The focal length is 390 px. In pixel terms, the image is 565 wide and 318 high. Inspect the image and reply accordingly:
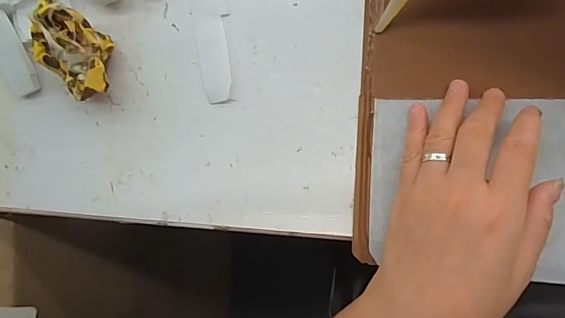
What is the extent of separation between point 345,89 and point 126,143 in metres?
0.156

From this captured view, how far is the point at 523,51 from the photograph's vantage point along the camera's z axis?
234 mm

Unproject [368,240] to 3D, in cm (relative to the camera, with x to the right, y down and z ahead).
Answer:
(5.6, 5.3, 25.5)

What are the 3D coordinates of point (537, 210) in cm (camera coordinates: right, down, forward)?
(13.8, 2.8, 20.9)

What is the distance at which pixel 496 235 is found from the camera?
188 mm

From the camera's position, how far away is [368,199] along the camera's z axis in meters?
0.256

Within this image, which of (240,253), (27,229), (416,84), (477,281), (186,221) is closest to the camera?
(477,281)

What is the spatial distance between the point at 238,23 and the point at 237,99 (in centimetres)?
5.1

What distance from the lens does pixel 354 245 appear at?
0.838ft

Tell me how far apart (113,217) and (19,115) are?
0.332 feet

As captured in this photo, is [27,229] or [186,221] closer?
[186,221]

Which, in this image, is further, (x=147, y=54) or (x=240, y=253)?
(x=240, y=253)

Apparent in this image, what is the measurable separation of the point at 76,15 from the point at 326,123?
176mm

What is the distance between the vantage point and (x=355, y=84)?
9.98 inches

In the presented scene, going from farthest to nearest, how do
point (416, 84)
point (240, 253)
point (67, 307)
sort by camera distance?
point (240, 253)
point (67, 307)
point (416, 84)

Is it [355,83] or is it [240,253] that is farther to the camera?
[240,253]

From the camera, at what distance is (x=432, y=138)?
223 mm

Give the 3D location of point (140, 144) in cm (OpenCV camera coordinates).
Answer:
(-9.9, -1.1, 27.3)

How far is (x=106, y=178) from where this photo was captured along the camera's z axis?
276 mm

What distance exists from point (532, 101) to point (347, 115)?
0.375ft

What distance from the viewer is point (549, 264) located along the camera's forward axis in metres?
0.238

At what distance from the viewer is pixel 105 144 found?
275 millimetres
